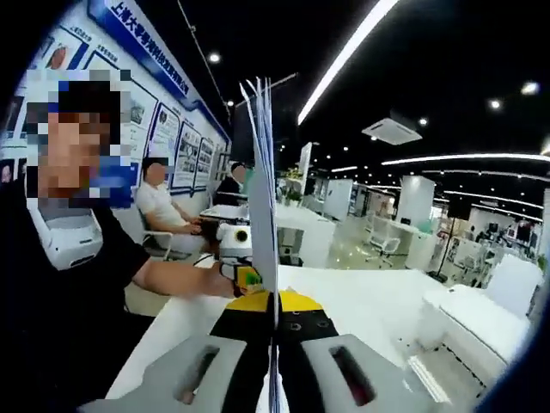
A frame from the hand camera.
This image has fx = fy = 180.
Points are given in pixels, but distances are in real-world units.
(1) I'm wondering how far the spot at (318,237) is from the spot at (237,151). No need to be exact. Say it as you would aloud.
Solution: One hundred forty-seven centimetres.
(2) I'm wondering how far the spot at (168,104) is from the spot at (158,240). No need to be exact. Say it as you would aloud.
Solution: One hundred seventy-eight centimetres.
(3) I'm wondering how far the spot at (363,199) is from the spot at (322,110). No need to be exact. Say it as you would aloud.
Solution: Three hundred nineteen centimetres.
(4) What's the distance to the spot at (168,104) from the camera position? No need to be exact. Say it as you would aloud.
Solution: One hundred eighty-one centimetres.
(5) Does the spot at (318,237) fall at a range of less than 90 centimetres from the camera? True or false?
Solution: False.
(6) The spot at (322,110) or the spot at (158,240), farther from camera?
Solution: The spot at (322,110).
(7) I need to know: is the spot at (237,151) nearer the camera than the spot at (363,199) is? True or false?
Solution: True.
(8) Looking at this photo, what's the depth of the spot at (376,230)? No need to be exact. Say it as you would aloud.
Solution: Three hundred eighteen centimetres.
